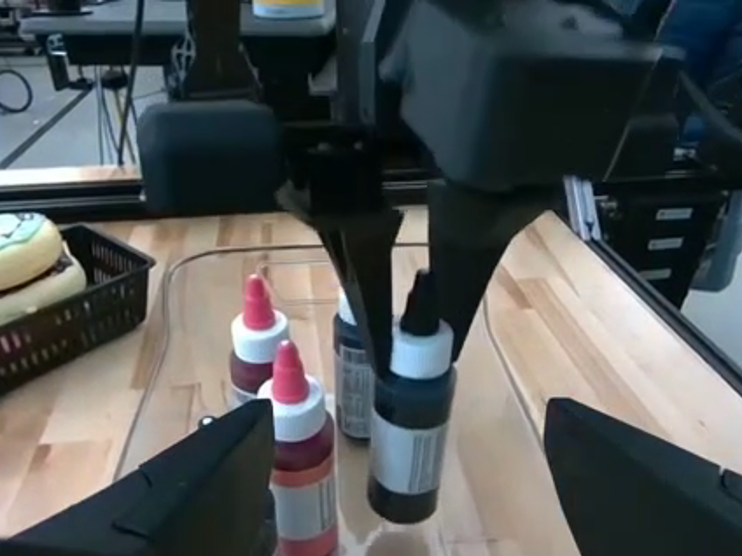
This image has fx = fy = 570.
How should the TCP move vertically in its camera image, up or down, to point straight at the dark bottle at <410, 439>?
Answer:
Move down in the image.
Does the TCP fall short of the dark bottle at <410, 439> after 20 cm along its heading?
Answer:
No.
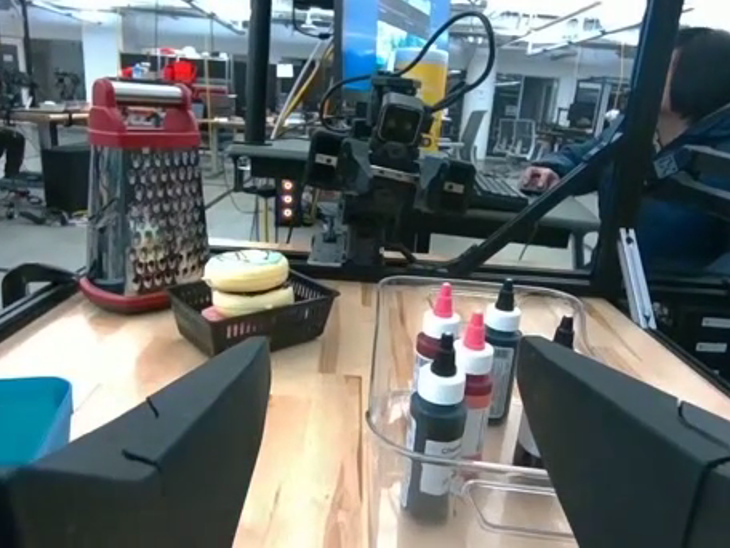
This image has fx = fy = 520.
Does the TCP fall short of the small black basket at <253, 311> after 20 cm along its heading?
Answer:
Yes.
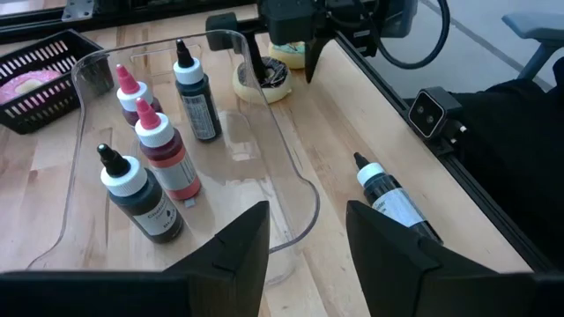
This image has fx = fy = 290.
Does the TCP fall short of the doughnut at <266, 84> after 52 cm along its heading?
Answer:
No.
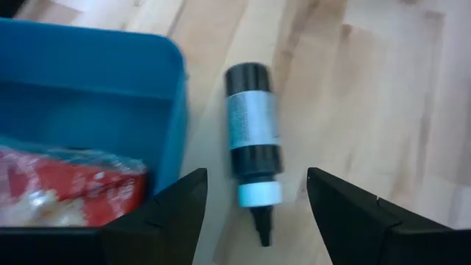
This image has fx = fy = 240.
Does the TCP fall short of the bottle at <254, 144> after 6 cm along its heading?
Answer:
No.
